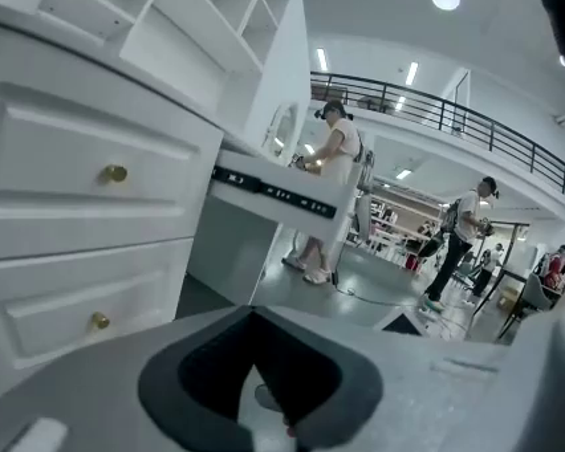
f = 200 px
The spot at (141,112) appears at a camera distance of 179 mm.
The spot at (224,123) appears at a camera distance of 325 mm.
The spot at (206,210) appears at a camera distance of 1059 mm.
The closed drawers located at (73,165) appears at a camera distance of 128 mm.
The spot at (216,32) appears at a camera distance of 571 mm.
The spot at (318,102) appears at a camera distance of 3365 mm.
